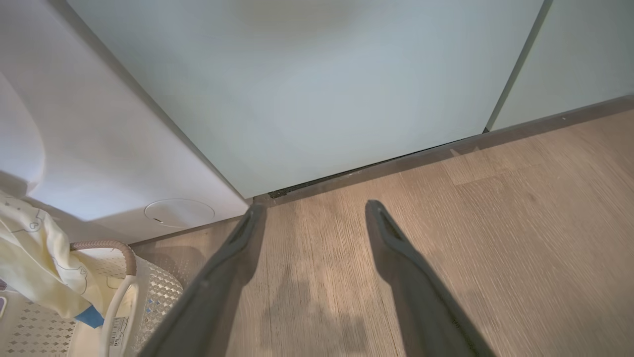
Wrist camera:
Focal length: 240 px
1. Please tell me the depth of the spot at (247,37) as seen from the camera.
roughly 21.1 cm
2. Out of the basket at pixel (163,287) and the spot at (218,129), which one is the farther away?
the basket at pixel (163,287)
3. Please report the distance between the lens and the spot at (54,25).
roughly 17.2 cm
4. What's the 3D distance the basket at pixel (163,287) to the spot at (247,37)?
roughly 39.3 cm
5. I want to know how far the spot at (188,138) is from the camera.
roughly 30.1 cm
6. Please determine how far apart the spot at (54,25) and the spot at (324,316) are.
roughly 44.9 cm
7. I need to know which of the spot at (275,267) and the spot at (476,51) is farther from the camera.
the spot at (275,267)
